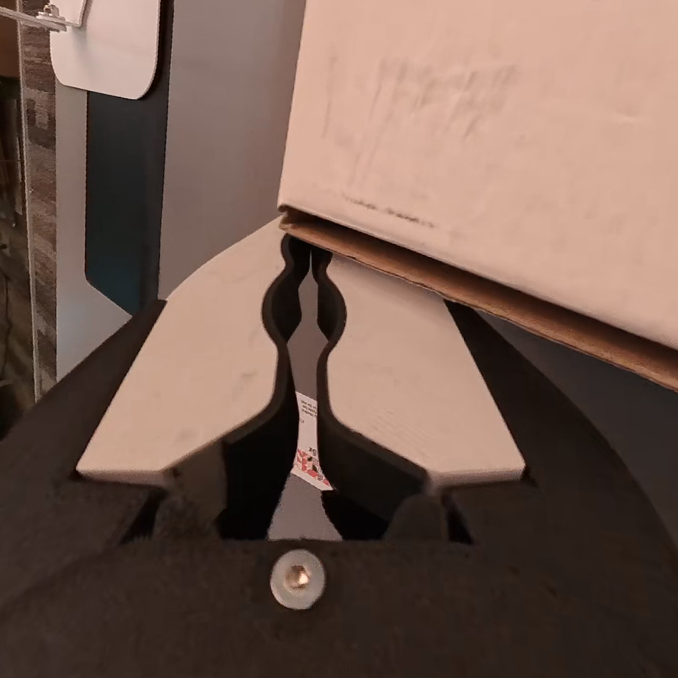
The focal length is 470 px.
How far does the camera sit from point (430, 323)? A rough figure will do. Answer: 9cm
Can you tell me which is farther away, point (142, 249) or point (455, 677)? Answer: point (142, 249)
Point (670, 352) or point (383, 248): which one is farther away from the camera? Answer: point (383, 248)
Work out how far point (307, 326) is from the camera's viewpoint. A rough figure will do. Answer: 25cm
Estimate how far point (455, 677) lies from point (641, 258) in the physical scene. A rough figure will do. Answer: 5cm
